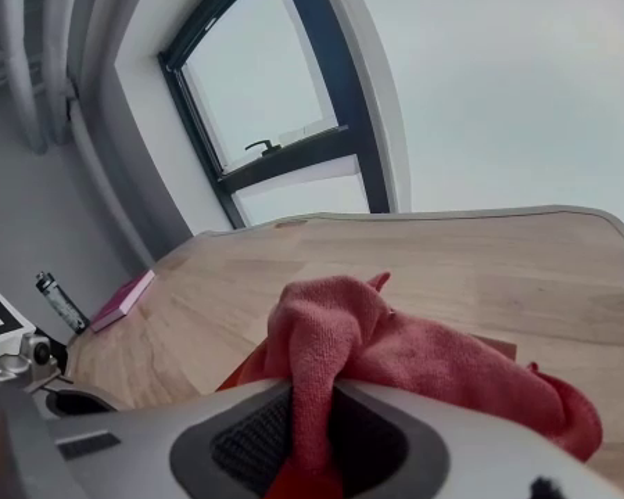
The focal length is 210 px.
measured distance the spot at pixel (340, 189) to the red cloth at (420, 351): 856mm
camera-to-red cloth at (420, 351) distance: 99mm
depth reading for the spot at pixel (340, 189): 892mm
